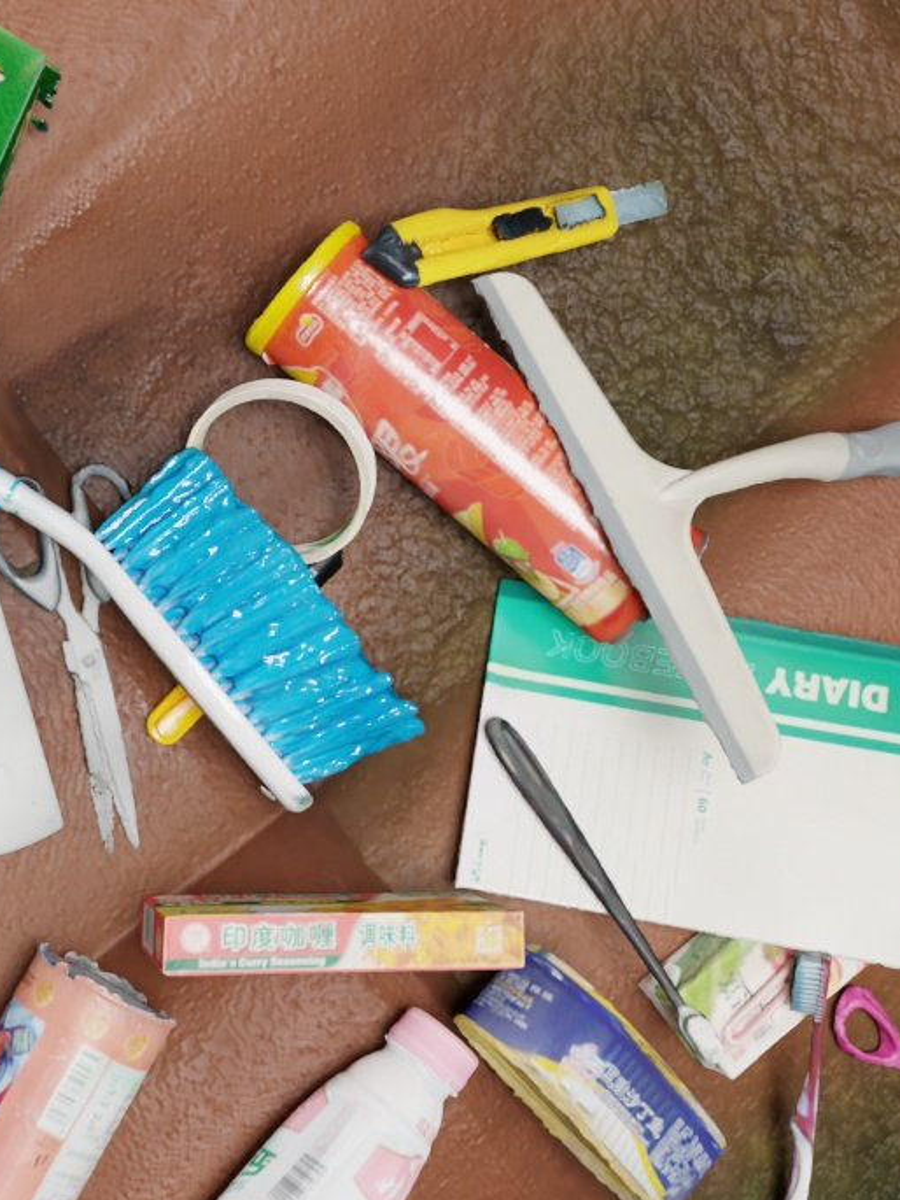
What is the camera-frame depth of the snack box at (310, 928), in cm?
70.4
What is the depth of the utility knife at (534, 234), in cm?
72.8
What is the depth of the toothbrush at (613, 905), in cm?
72.1
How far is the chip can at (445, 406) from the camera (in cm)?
71.7
